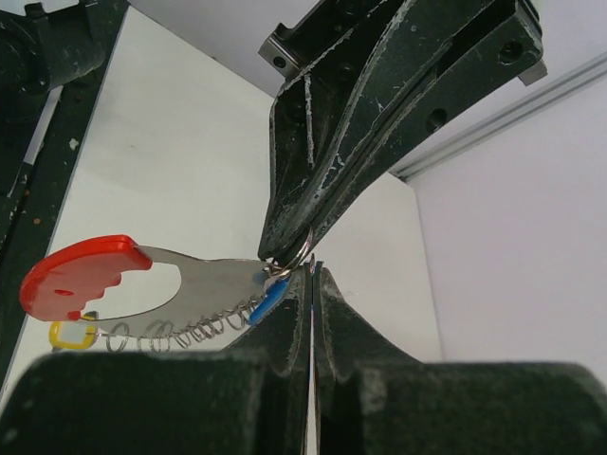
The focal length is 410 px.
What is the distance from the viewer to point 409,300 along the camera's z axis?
2.627 feet

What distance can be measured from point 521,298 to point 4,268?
765 millimetres

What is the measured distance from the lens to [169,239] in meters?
0.491

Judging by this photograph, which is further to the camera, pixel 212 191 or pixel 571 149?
pixel 571 149

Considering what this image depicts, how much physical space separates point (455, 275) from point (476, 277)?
0.046 metres

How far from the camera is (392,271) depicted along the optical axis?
2.620ft

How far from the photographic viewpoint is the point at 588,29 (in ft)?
2.257

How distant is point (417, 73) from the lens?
0.465 feet

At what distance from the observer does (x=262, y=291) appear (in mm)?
166

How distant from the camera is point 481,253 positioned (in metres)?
0.818

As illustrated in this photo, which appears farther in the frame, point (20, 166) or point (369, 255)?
point (369, 255)

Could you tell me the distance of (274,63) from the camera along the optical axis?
0.616 feet

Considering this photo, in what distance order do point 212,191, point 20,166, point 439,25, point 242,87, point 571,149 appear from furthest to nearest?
point 571,149 → point 242,87 → point 212,191 → point 20,166 → point 439,25

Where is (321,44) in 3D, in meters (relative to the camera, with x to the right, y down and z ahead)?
(0.008, -0.081, 0.180)

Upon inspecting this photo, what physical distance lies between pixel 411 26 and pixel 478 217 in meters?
0.789

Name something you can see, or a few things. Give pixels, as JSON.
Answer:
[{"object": "keyring", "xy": [205, 288]}, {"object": "blue key", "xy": [264, 302]}, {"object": "yellow key", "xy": [70, 334]}]

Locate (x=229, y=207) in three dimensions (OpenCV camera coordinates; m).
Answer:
(-0.102, -0.028, 0.573)

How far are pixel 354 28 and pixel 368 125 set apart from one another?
4.2cm
